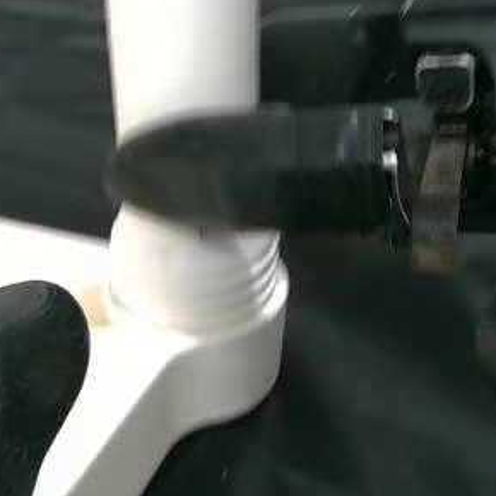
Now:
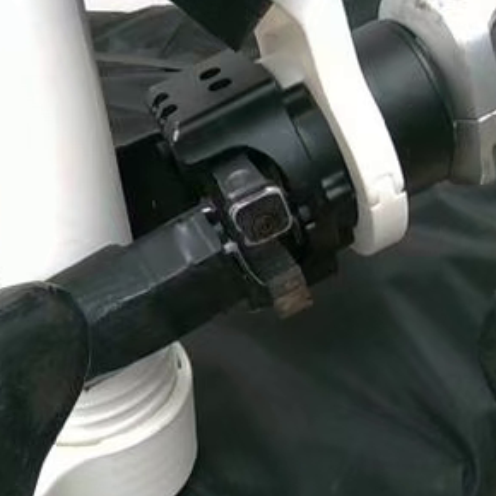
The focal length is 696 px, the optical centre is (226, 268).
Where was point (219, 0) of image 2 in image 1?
moved
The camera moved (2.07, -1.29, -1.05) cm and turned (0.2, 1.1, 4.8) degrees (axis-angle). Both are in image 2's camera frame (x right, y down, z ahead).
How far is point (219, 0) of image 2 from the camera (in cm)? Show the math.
Match in image 1: it moved, so can't triangulate
Estimated depth ≈ 14.8 cm
